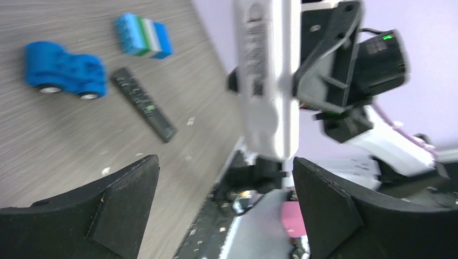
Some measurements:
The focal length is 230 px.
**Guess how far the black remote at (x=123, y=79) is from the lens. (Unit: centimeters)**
39.1 centimeters, roughly.

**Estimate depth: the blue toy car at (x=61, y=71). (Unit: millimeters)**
Roughly 285 millimeters from the viewpoint.

